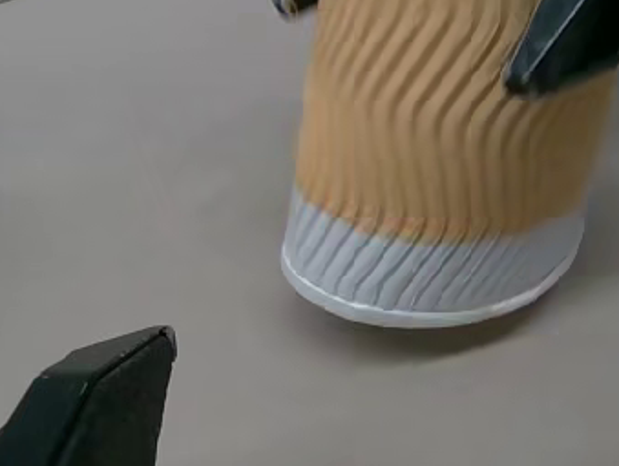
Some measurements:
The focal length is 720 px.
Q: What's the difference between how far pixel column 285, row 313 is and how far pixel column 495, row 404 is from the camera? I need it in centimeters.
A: 2.5
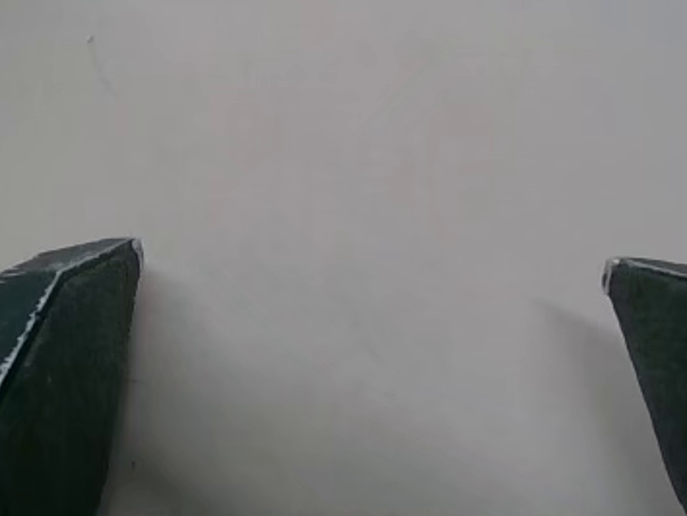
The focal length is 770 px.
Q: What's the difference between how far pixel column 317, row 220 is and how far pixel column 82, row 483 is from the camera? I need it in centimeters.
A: 4.8
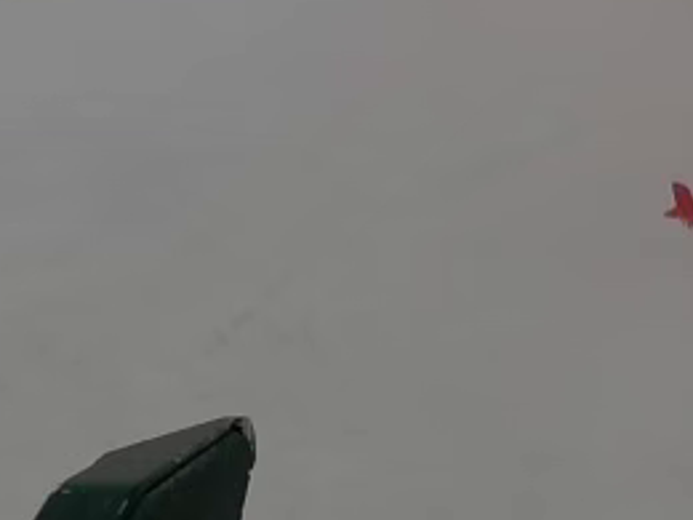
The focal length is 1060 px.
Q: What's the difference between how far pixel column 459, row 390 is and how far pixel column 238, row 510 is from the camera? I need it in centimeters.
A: 8.5
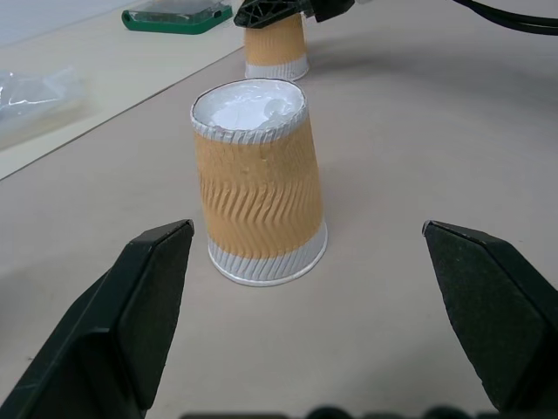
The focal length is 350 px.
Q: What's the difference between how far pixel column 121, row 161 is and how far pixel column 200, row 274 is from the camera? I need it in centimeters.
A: 9.0
